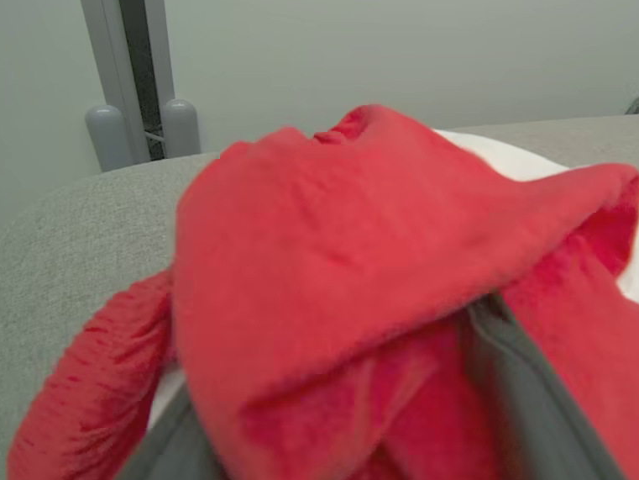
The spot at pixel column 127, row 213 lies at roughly 24.1 cm from the camera.
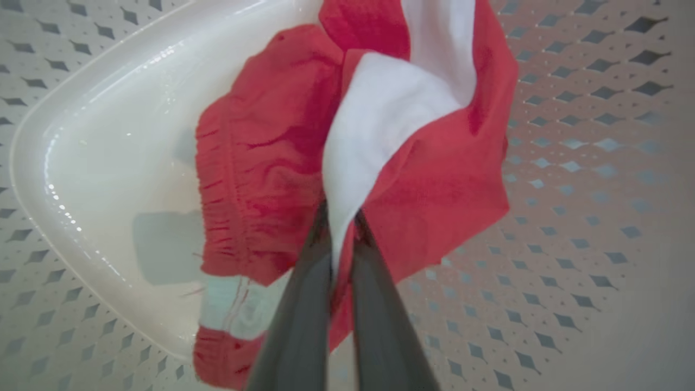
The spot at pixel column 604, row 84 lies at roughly 11.3 cm from the camera.
